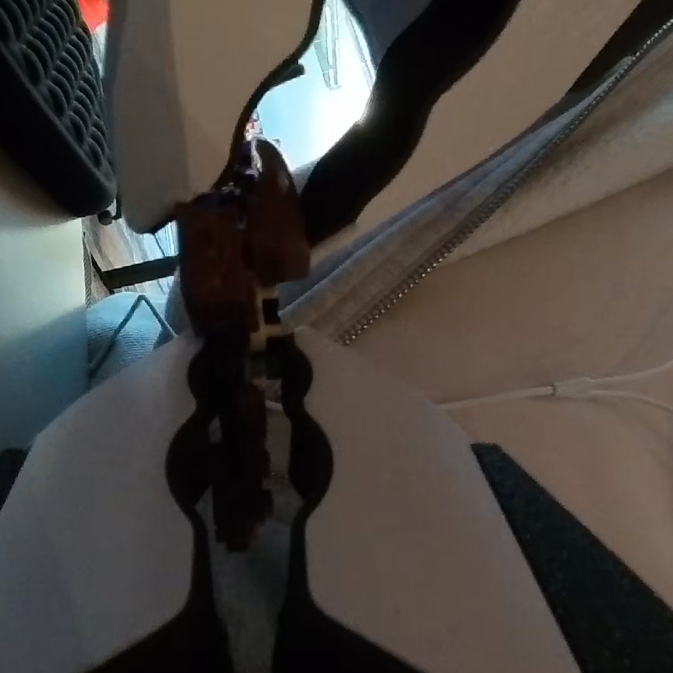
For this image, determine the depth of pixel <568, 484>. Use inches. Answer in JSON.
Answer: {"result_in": 8.2}
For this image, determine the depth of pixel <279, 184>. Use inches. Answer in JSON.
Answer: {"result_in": 4.5}
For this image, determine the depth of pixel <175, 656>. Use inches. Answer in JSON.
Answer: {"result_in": 2.6}
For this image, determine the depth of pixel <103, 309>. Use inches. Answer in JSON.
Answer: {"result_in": 11.8}
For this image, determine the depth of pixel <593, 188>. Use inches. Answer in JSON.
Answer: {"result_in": 9.7}
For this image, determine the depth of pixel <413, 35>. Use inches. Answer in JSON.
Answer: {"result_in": 4.5}
